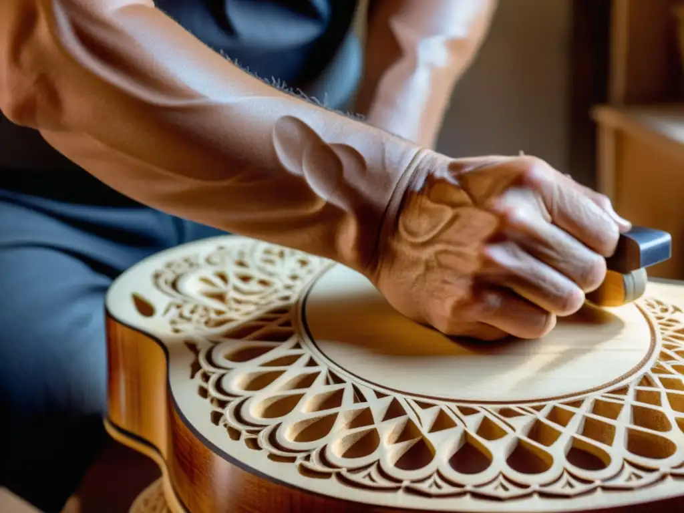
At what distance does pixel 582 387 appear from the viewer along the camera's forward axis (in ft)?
1.47

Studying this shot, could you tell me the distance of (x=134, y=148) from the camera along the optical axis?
0.51m

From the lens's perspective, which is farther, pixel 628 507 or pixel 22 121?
pixel 22 121

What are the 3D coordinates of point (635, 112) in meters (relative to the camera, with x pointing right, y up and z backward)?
(0.56, 0.28, -1.30)

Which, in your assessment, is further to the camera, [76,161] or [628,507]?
[76,161]

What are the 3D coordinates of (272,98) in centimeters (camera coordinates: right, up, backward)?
(-5, 12, -52)

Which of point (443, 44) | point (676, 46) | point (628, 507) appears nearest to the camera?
point (628, 507)

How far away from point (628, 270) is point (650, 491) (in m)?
0.19

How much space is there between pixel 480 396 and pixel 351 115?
28 cm

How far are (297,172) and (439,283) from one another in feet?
0.44

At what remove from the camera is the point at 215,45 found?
2.65 ft

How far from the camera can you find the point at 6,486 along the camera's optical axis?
710 millimetres

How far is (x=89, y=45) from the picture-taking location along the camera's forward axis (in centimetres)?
50

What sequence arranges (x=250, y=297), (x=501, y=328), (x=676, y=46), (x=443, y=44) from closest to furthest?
(x=501, y=328), (x=250, y=297), (x=443, y=44), (x=676, y=46)

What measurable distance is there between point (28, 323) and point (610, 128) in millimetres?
1135

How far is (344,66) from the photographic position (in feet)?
3.08

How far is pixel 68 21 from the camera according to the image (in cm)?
50

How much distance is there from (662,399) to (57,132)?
18.7 inches

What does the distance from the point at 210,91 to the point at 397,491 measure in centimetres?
31

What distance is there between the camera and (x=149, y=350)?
555mm

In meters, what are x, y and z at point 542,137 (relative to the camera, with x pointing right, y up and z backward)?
(0.45, 0.27, -1.52)

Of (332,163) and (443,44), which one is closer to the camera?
(332,163)

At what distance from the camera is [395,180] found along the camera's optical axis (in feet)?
1.69
